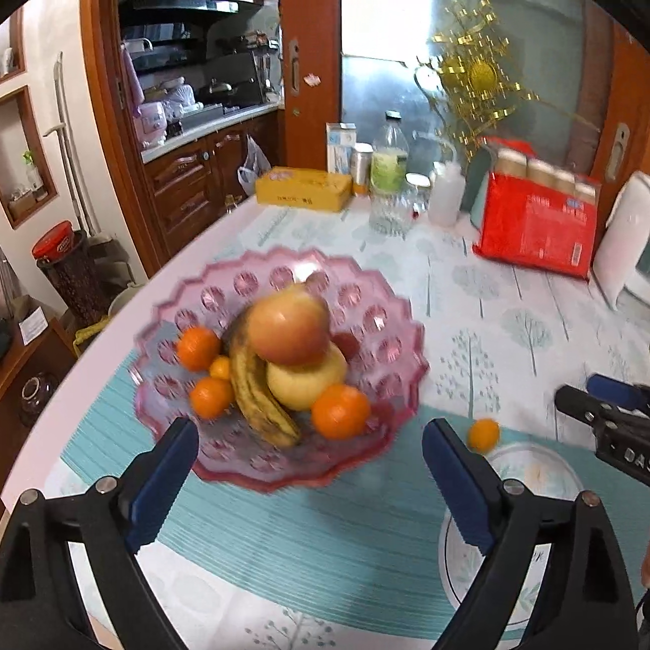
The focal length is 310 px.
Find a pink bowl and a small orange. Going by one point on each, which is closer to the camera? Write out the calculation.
Pink bowl: pixel (387, 369), depth ≈ 28.1 cm
Small orange: pixel (340, 411), depth ≈ 22.5 cm
Depths: 22.5 < 28.1
Closer to the camera: small orange
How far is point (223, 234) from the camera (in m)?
0.518
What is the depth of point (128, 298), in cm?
128.8
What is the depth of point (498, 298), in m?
0.406
